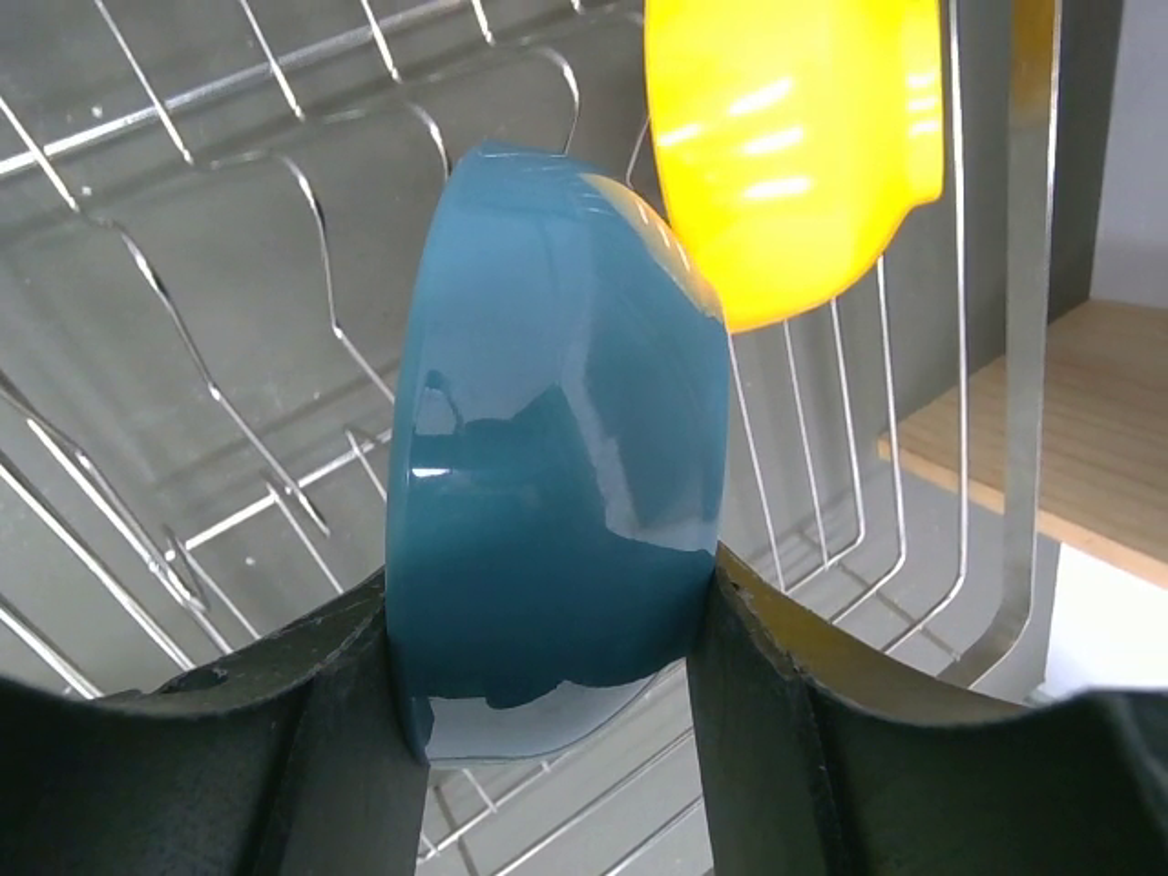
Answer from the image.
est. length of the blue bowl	9.2 centimeters
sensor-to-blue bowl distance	9.1 centimeters
